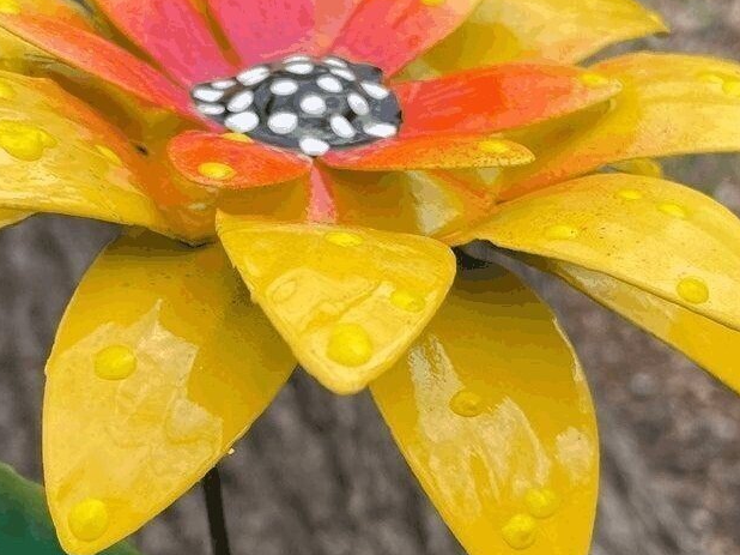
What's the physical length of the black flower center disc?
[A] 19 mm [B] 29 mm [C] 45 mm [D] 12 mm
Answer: C
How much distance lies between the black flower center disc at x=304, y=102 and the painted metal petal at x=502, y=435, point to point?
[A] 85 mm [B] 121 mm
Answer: A
